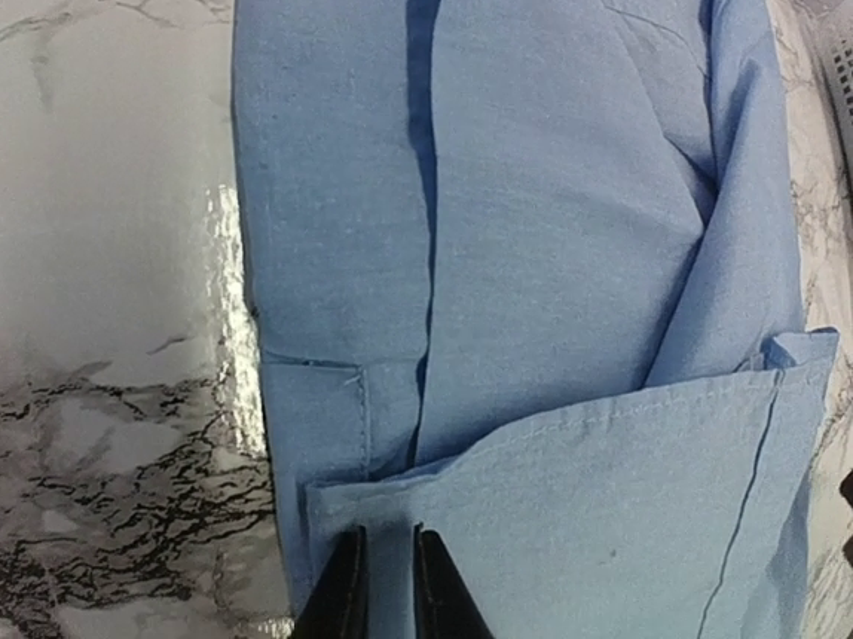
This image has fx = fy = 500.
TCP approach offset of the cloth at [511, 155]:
2 inches
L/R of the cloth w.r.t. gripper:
right
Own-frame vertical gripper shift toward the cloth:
up
